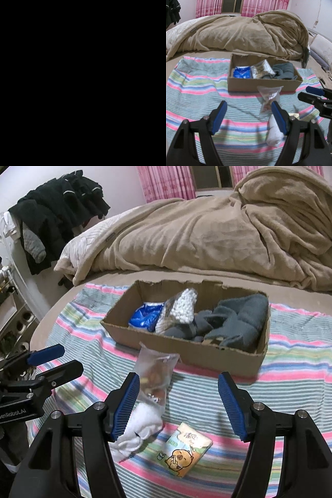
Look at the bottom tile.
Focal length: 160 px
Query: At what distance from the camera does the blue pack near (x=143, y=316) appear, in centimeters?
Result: Roughly 30.0 centimeters.
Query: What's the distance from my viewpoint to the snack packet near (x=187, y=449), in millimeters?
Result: I'd say 145 millimeters.
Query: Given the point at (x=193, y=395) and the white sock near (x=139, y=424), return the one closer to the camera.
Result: Should be the white sock near (x=139, y=424).
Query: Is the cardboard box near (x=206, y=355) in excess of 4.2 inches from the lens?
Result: yes
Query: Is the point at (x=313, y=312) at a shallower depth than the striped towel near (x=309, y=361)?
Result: no
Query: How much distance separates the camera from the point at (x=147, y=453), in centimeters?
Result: Approximately 16.7 centimeters.
